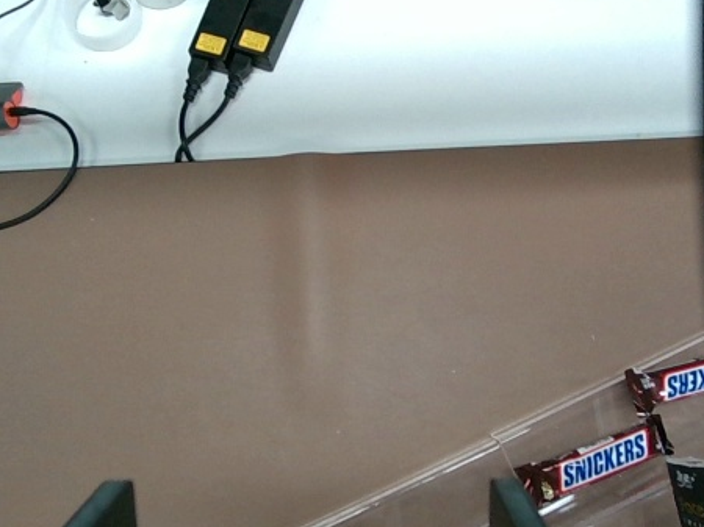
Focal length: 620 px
true distance the point at <205, 2> to the point at <283, 326> - 369 mm
depth to the point at <160, 60> - 678 mm
the point at <283, 326> depth - 605 mm
